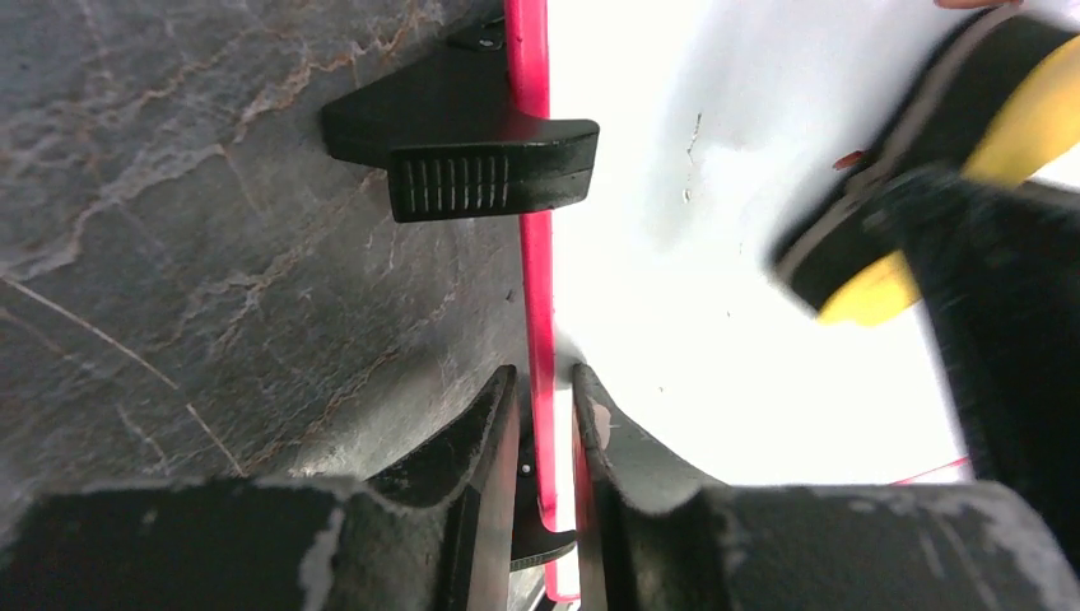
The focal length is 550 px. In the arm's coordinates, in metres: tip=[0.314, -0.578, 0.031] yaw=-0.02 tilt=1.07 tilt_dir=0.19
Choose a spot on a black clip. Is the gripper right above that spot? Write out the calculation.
Black clip: at (478, 159)
Where the gripper would land: (481, 350)
Offset right in the picture ≈ -0.030 m
Offset up in the picture ≈ 0.077 m
Picture right, in the arm's axes = (cos(yaw), sin(yaw)) = (cos(-0.02), sin(-0.02)) = (1.000, -0.020)
Picture up, in the arm's axes = (-sin(yaw), cos(yaw)) = (0.020, 1.000)
Move = offset right × picture right + offset up × picture up = -0.030 × (1.000, -0.020) + 0.077 × (0.020, 1.000) = (-0.028, 0.078) m
Goal = tip + move = (0.314, -0.578) + (-0.028, 0.078) = (0.286, -0.500) m
Length of the move = √((-0.028)² + 0.078²) = 0.083 m
Lined up (within 0.02 m)? 0.083 ≥ 0.02, so no
